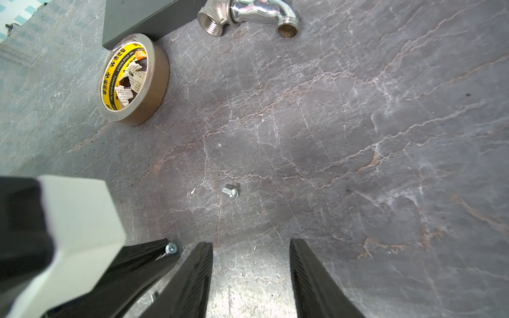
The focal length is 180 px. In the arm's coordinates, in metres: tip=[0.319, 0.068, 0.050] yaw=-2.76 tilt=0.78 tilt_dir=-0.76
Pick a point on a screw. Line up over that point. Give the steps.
Screw: at (232, 192)
Going straight down, the gripper lands at: (272, 238)
Error right in the picture: about -0.033 m
Error up in the picture: about 0.031 m
Picture right, in the arm's axes = (cos(yaw), sin(yaw)) = (cos(-2.76), sin(-2.76)) = (-0.928, -0.372)
Picture up, in the arm's axes = (-sin(yaw), cos(yaw)) = (0.372, -0.928)
Move = error right * picture right + error up * picture up = -0.033 * (-0.928, -0.372) + 0.031 * (0.372, -0.928) = (0.042, -0.016) m
Goal = tip + move = (0.319, 0.068) + (0.042, -0.016) = (0.361, 0.052) m
Distance to move = sqrt(0.042^2 + (-0.016)^2) = 0.045 m
Already lined up (within 0.02 m)? 0.045 >= 0.02, so no
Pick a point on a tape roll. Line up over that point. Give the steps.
Tape roll: at (136, 47)
Going straight down, the gripper lands at: (272, 238)
Error right in the picture: about -0.160 m
Error up in the picture: about 0.192 m
Picture right, in the arm's axes = (cos(yaw), sin(yaw)) = (cos(-2.76), sin(-2.76)) = (-0.928, -0.372)
Picture up, in the arm's axes = (-sin(yaw), cos(yaw)) = (0.372, -0.928)
Move = error right * picture right + error up * picture up = -0.160 * (-0.928, -0.372) + 0.192 * (0.372, -0.928) = (0.220, -0.119) m
Goal = tip + move = (0.319, 0.068) + (0.220, -0.119) = (0.539, -0.051) m
Distance to move = sqrt(0.220^2 + (-0.119)^2) = 0.250 m
Already lined up (within 0.02 m)? 0.250 >= 0.02, so no
